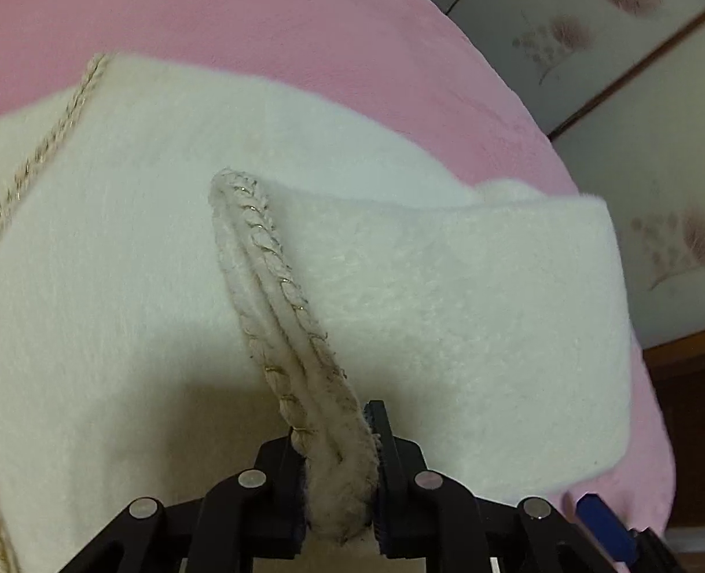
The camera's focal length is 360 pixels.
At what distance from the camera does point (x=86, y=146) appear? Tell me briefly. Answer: Looks like 124mm.
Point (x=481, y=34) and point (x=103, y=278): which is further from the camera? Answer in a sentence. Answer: Point (x=481, y=34), it's more distant.
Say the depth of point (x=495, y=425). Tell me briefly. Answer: 125mm from the camera.
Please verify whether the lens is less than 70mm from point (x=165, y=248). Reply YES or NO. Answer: NO.
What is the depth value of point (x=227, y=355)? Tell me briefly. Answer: Approximately 114mm.
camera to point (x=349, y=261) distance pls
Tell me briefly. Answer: Depth: 130mm.
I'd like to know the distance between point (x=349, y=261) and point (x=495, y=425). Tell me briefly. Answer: About 85mm.
